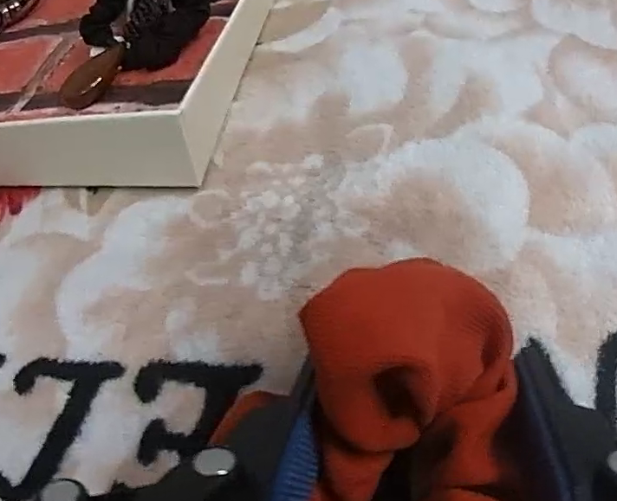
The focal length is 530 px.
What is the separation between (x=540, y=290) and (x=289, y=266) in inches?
2.90

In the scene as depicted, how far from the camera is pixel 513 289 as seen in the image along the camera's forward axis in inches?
5.57

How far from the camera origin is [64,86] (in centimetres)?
22.8

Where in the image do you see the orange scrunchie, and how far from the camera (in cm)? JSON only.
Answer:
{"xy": [409, 434], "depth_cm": 9.1}

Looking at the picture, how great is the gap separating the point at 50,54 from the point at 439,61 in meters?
0.217

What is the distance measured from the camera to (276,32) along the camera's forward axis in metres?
0.251

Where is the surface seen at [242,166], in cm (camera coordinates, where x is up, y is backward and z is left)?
(3.0, -19.3, 2.5)

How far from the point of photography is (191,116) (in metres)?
0.172

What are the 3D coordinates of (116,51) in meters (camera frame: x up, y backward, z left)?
(0.092, -0.232, 0.095)

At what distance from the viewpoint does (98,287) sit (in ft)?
0.546

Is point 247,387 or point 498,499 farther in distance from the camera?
point 247,387

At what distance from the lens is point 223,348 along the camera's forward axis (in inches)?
5.75

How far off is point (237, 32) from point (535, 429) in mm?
188

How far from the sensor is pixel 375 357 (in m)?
0.087

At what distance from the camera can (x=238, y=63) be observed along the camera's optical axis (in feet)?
0.717

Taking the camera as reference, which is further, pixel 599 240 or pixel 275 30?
pixel 275 30

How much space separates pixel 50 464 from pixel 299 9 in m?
0.239

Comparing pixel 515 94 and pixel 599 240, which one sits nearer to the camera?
pixel 599 240
